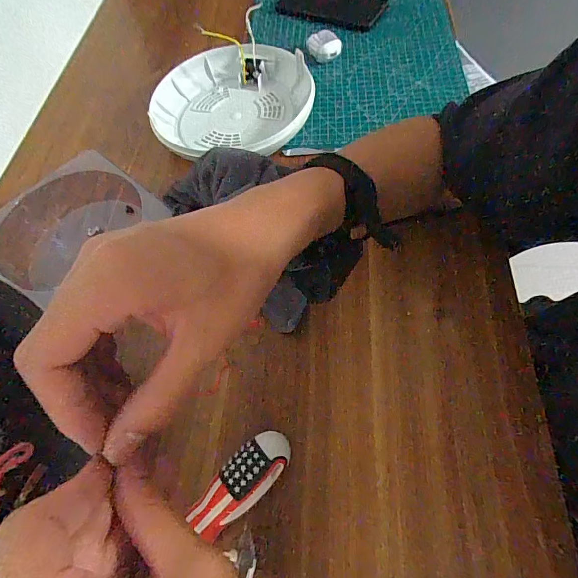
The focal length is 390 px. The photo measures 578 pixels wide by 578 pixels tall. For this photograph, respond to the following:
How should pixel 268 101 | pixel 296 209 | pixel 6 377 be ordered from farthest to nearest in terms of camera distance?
1. pixel 268 101
2. pixel 6 377
3. pixel 296 209

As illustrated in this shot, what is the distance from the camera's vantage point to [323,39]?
0.52m

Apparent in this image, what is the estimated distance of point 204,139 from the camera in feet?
1.58

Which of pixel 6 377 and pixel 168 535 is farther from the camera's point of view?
pixel 6 377

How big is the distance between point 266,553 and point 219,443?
0.09 metres

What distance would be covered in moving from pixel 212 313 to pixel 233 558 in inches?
8.00

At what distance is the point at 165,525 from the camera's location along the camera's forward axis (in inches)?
6.12

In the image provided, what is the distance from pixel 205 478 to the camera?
31.9cm

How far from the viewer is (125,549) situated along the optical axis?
15.5cm

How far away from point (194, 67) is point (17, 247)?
0.32m

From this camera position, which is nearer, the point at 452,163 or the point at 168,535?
the point at 168,535

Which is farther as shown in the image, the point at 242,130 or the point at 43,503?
the point at 242,130

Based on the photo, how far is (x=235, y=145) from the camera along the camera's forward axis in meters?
0.48

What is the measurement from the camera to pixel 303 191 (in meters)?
0.23

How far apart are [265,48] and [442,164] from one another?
321 millimetres

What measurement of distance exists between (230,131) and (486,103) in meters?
0.30

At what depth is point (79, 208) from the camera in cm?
43.7

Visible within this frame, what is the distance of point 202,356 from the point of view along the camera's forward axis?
6.85 inches

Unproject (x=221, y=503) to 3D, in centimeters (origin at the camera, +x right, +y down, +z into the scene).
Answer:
(-4.7, 14.7, 27.4)

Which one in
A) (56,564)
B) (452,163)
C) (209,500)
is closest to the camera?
(56,564)

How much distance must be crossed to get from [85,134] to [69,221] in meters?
0.14

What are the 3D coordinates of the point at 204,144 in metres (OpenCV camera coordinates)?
(-0.107, -0.182, 0.477)

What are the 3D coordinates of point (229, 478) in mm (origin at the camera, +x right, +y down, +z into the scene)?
(-42, 132, 279)
